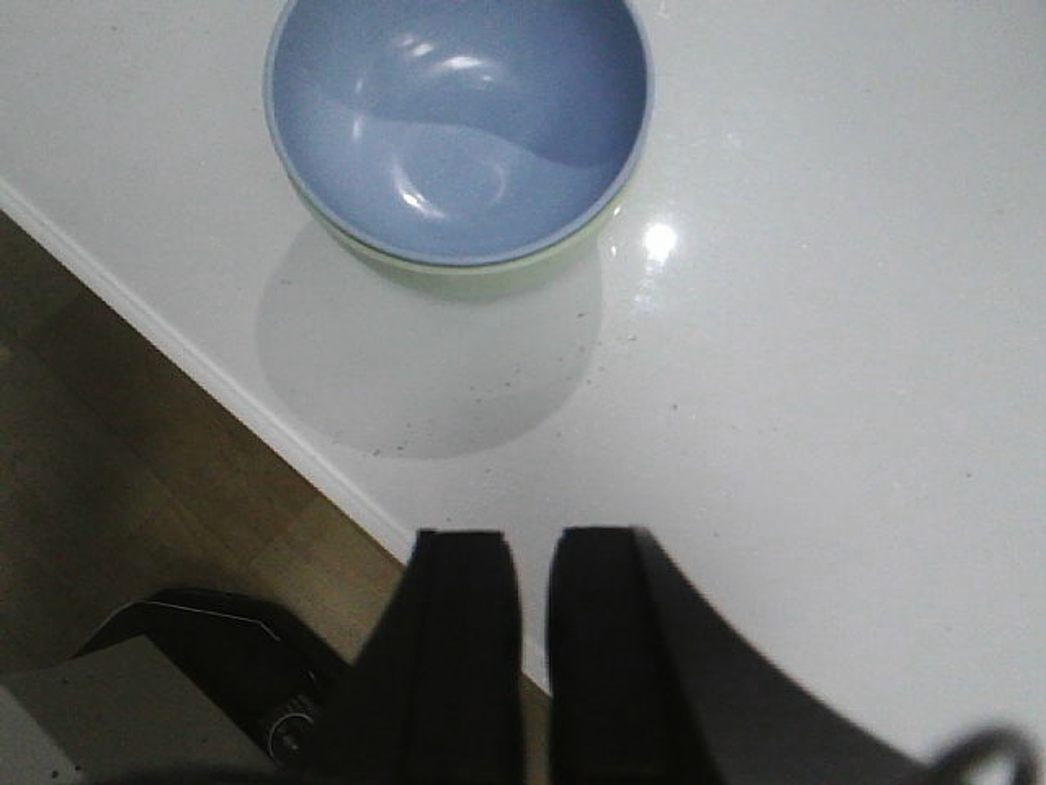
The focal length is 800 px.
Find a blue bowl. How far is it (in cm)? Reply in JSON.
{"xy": [451, 131], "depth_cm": 34.1}
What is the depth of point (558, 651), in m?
0.091
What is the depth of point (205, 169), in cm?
36.0
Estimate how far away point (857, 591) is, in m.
0.287
